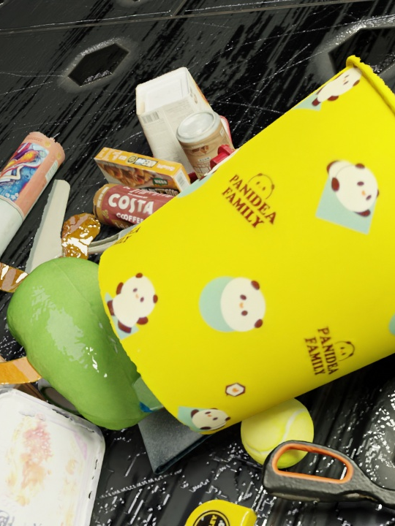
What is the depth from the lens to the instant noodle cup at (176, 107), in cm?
91.7
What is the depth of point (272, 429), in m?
0.57
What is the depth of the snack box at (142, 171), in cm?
90.6
